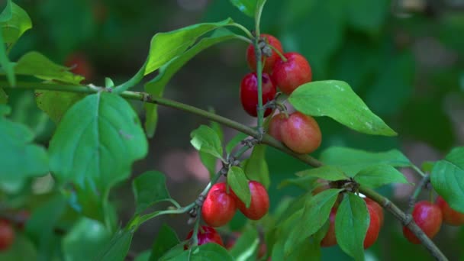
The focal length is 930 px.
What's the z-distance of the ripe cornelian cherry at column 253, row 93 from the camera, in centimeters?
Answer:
34.6 cm
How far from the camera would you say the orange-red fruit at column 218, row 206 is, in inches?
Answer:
13.0 in
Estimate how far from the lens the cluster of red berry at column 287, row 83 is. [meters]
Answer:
0.343 m
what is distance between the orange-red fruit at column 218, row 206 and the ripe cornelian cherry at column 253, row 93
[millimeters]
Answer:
46 mm
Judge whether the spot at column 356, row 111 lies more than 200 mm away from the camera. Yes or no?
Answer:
yes
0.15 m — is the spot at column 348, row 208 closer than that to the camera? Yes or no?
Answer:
no
